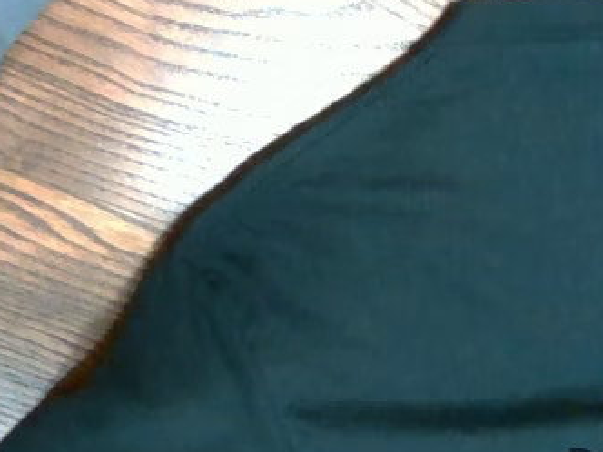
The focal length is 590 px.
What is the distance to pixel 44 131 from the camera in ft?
0.739

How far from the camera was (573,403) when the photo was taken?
304mm

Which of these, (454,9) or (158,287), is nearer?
(158,287)

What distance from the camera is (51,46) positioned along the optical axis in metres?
0.223

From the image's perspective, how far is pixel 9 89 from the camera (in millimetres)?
221

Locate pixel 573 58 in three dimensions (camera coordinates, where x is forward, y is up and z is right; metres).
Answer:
(0.281, 0.076, 0.124)

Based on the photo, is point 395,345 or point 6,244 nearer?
point 6,244

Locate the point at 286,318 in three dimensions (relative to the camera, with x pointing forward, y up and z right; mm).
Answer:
(258, -41, -7)

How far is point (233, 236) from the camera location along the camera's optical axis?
0.249 meters

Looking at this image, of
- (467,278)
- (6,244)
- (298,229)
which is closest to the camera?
(6,244)

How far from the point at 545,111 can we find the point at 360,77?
0.092 m

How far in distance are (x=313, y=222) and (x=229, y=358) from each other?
2.73 inches

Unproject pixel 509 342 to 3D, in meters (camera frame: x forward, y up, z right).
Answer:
(0.289, -0.057, 0.101)

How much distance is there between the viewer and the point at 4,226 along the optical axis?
0.737ft

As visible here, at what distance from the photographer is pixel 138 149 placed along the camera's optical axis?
23.5cm

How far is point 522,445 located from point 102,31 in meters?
0.274

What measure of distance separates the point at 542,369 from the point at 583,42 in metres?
0.157

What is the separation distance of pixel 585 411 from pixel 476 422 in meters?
0.063

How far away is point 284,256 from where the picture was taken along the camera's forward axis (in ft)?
0.837

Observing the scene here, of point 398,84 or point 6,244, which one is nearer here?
point 6,244

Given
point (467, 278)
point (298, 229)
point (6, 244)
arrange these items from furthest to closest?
1. point (467, 278)
2. point (298, 229)
3. point (6, 244)

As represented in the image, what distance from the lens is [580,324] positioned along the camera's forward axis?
299 millimetres

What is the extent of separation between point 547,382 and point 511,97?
0.142 metres
